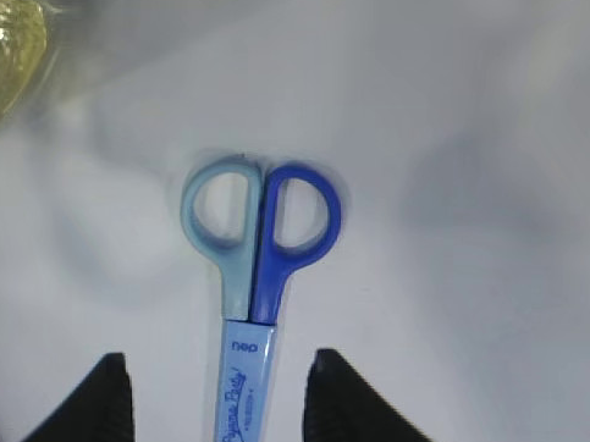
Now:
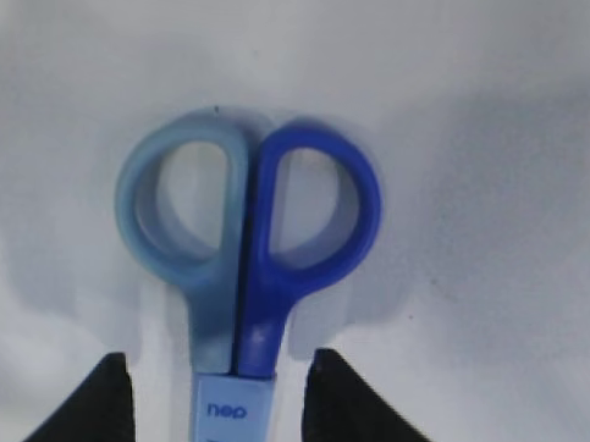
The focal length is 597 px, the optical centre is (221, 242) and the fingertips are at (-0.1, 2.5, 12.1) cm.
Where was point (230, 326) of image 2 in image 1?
[248, 290]
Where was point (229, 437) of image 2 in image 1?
[245, 365]
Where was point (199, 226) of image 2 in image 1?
[230, 226]
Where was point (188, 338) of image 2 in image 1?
[220, 301]
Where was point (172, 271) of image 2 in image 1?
[213, 252]
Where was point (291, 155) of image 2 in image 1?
[287, 182]
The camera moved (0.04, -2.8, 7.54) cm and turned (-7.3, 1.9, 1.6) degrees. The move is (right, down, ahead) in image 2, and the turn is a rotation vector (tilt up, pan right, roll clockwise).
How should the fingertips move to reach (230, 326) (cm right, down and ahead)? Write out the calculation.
Match in image 1: (248, 290)
Lens distortion: small
Corrected for the turn = (248, 290) rotated by (7.3, -1.9, -1.6) degrees = (228, 213)
Disparity in y = 213 - 326 = -113 px
Pixels from centre = 213 - 242 = -29 px
Depth = (focal length * move down - pixels from centre * move ahead) / disparity = (597 * (-2.8) - (-29) * 7.54) / (-113) = (-1671.6 - (-218.66)) / (-113) = -1452.94 / (-113) = 12.9 cm
Right of the camera = (x - centre x) * depth / focal length = (230 - 221) * 12.9 / 597 = 0.2 cm
Down from the camera = (y - centre y) * depth / focal length = (326 - 242) * 12.9 / 597 = 1.8 cm
Offset = (right, down, depth) - fingertips = (0.2, 1.8, 12.9) - (-0.1, 2.5, 12.1) = (0.3, -0.7, 0.8) cm
Between the fingers? maybe
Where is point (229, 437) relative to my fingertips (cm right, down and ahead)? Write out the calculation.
Match in image 1: (245, 365)
Lens distortion: small
Corrected for the turn = (245, 365) rotated by (7.3, -1.9, -1.6) degrees = (227, 287)
Disparity in y = 287 - 437 = -150 px
Pixels from centre = 287 - 242 = 45 px
Depth = (focal length * move down - pixels from centre * move ahead) / disparity = (597 * (-2.8) - 45 * 7.54) / (-150) = (-1671.6 - 339.3) / (-150) = -2010.9 / (-150) = 13.4 cm
Right of the camera = (x - centre x) * depth / focal length = (229 - 221) * 13.4 / 597 = 0.2 cm
Down from the camera = (y - centre y) * depth / focal length = (437 - 242) * 13.4 / 597 = 4.4 cm
Offset = (right, down, depth) - fingertips = (0.2, 4.4, 13.4) - (-0.1, 2.5, 12.1) = (0.3, 1.9, 1.3) cm
Between the fingers? no
